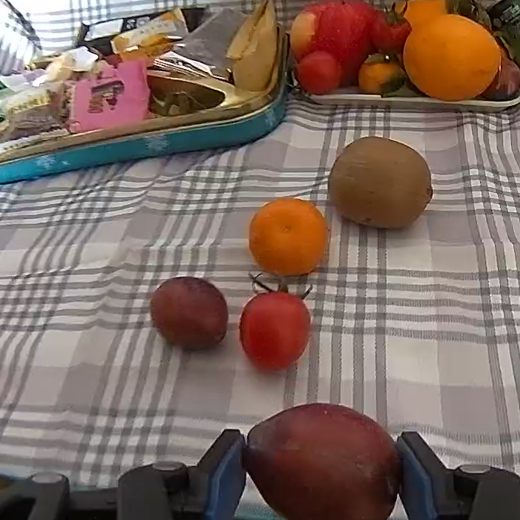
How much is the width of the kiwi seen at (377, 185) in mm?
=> 59
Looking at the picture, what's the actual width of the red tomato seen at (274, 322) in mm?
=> 32
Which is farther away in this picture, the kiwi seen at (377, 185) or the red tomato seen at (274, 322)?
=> kiwi
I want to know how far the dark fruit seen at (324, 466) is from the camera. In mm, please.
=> 121
